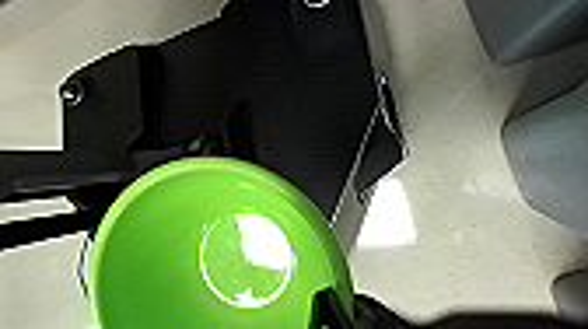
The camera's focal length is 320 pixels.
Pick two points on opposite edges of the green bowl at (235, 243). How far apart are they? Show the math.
True size ≈ 12.0 cm
Opposite edges: (96, 243), (334, 243)
Size in the image = 334 − 96 = 238 px
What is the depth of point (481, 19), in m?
0.603
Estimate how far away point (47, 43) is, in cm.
110.0
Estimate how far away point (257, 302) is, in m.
0.180
